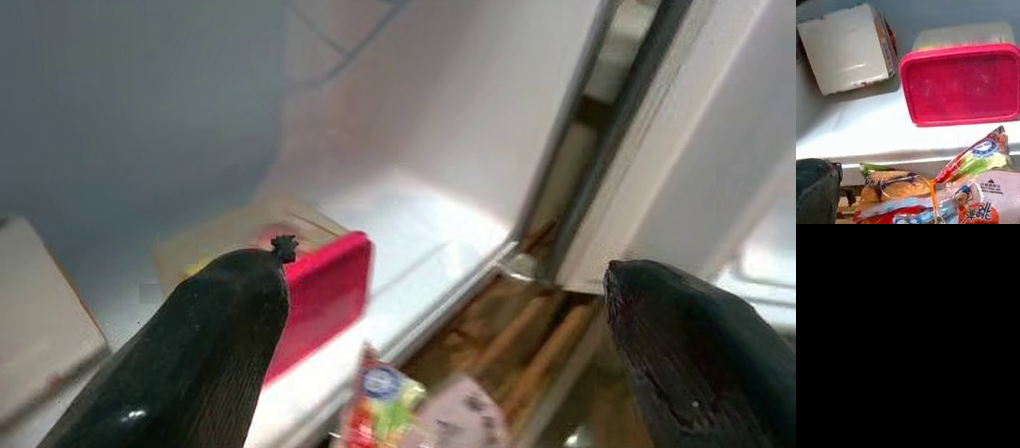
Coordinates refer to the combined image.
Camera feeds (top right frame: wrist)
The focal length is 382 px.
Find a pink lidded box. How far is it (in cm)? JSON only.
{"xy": [964, 84], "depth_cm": 29.0}
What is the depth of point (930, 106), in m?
0.300
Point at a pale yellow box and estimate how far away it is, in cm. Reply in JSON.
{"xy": [962, 34], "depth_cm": 31.2}
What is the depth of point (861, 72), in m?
0.343
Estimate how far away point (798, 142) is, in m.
0.313
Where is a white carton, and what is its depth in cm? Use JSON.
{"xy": [848, 46], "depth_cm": 33.4}
